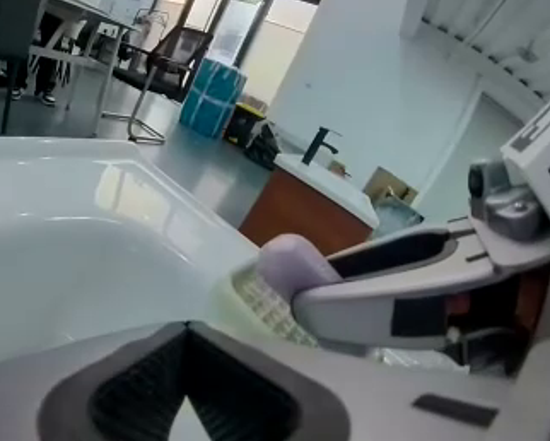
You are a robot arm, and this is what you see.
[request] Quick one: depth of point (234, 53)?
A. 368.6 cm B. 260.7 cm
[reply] A.
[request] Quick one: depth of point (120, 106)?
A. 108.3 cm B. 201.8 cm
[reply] B.
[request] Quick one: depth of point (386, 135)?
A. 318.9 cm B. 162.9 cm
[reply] A.
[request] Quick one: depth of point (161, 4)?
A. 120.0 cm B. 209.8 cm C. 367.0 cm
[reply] C.
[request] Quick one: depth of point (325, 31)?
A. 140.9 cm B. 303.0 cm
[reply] B.
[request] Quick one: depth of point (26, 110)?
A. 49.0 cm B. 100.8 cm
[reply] B.
